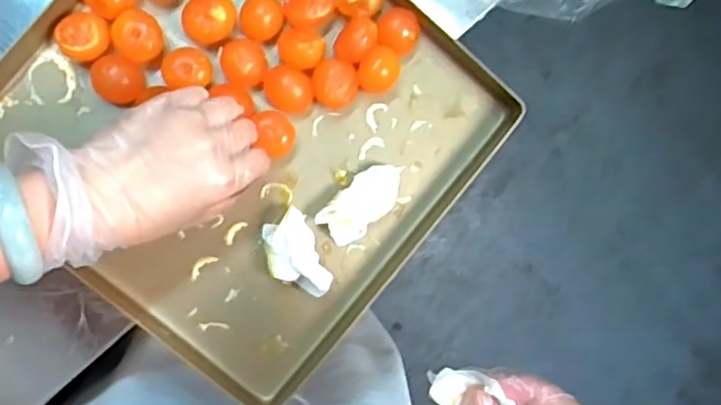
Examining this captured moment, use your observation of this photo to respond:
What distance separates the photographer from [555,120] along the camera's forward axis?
1.413 meters

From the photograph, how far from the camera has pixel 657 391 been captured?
4.730ft

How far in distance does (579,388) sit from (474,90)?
3.709 ft

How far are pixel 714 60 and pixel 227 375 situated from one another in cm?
143.5

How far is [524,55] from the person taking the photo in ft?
4.566

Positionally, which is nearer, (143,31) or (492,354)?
(143,31)

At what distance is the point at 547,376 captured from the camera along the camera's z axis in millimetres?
1395

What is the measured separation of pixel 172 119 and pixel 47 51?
13.4 centimetres

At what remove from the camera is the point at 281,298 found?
44.9 cm

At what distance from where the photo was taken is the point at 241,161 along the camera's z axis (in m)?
0.380

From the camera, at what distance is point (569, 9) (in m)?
0.463

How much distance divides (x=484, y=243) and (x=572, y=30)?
0.504 metres

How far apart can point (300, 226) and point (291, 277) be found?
36mm

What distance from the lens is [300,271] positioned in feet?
1.399

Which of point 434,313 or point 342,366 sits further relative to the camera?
point 434,313

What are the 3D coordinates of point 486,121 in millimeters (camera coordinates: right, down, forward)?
(92, -59, 460)

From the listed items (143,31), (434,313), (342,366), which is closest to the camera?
(143,31)

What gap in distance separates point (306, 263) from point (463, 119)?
0.505 feet

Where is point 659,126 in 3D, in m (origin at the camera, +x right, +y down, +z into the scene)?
(0.709, -0.181, 1.507)

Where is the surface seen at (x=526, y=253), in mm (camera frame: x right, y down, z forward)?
(370, 114, 1418)

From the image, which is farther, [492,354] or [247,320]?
[492,354]

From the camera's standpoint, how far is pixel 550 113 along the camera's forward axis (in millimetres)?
1403

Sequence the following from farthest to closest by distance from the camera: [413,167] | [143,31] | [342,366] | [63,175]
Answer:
[342,366] > [413,167] > [143,31] > [63,175]
